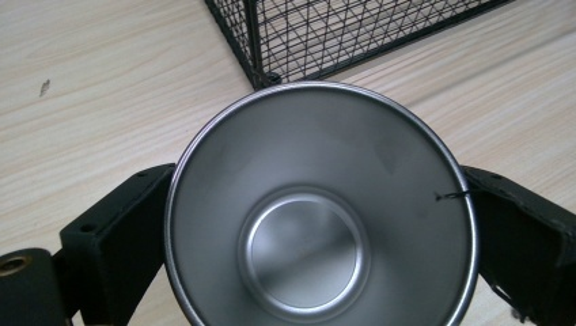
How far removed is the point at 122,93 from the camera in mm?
223

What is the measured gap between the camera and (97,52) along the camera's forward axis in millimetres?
240

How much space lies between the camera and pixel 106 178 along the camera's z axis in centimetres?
19.5

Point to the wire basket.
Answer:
[326, 34]

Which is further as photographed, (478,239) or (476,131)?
(476,131)

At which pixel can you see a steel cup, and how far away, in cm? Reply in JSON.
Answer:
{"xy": [319, 209], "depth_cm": 11.8}

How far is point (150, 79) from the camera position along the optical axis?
0.748 feet

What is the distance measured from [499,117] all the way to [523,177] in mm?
46

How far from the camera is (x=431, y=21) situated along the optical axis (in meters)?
0.24

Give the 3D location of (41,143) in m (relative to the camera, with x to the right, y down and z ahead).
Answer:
(-0.175, -0.014, 0.207)

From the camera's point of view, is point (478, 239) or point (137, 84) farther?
point (137, 84)

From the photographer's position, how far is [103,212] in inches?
2.52

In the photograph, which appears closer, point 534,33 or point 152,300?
point 152,300

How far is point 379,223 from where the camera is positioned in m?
0.10

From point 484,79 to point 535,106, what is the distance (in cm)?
4.0

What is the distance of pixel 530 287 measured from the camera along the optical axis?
67 millimetres

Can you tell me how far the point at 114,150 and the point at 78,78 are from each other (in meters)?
0.08

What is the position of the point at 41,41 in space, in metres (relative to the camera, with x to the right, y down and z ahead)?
(-0.207, -0.102, 0.246)

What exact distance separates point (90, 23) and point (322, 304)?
29.2 centimetres
